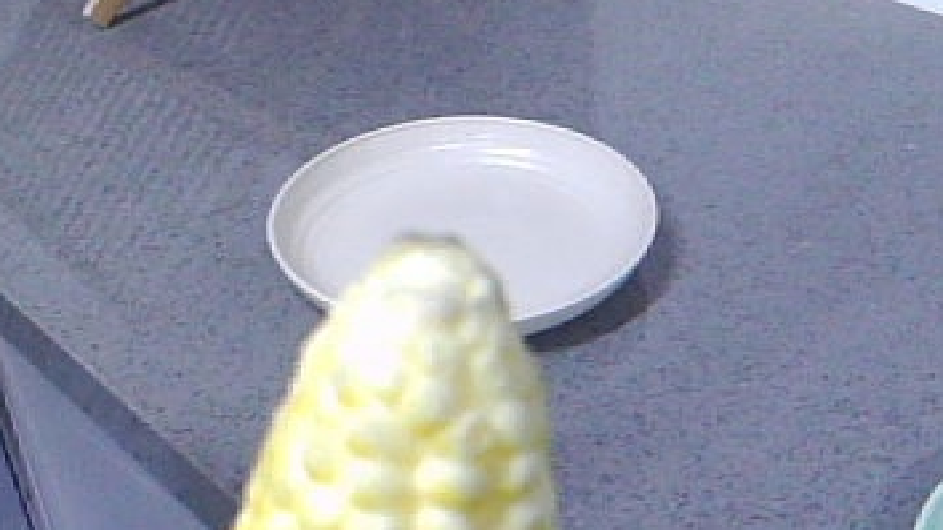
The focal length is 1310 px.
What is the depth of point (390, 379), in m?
0.095
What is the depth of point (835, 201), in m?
0.722
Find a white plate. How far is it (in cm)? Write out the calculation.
Position in the image: (547, 201)
Endpoints: (279, 193), (648, 242)
Size in the image = √((648 - 279)² + (242 - 193)²) = 372 px
Real size ≈ 20.5 cm
Distance from the camera = focal length · real size / size in the image = 1310 · 20.5 / 372 = 72.2 cm
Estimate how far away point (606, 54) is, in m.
0.875
